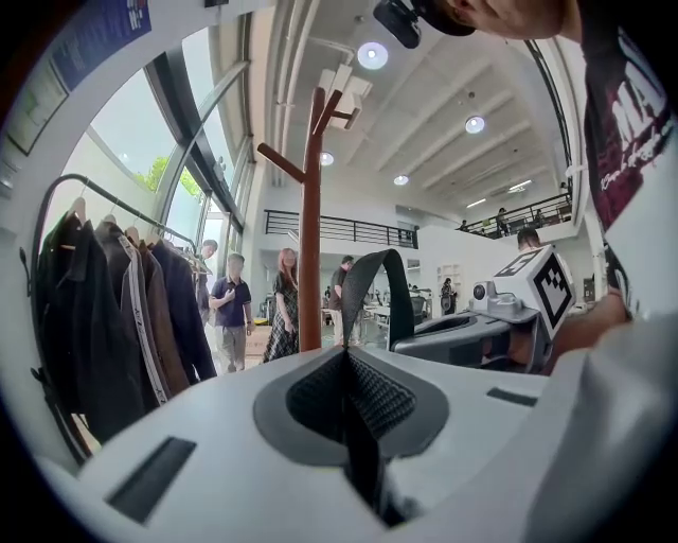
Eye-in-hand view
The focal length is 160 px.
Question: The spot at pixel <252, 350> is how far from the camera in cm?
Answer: I'd say 229cm.

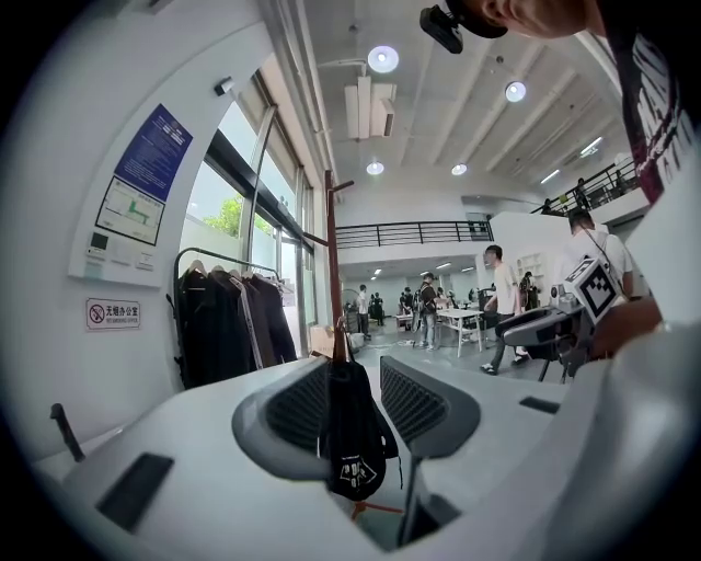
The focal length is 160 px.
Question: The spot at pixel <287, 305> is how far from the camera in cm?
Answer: I'd say 275cm.

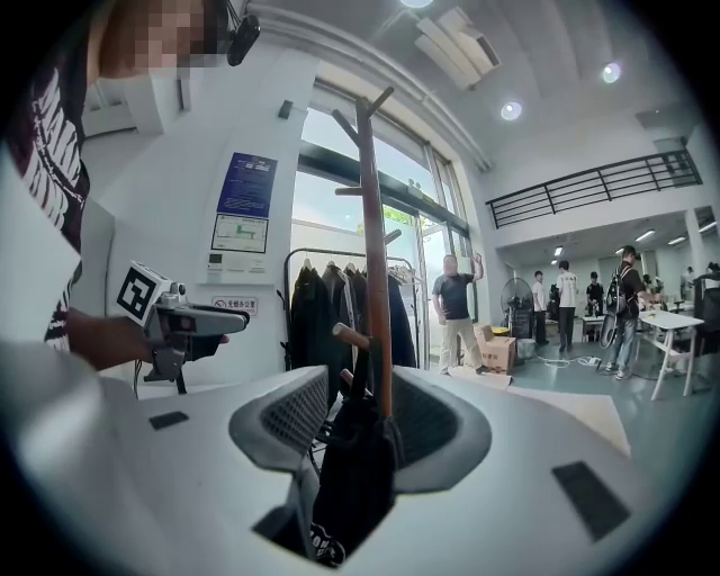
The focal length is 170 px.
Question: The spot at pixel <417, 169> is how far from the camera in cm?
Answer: I'd say 264cm.

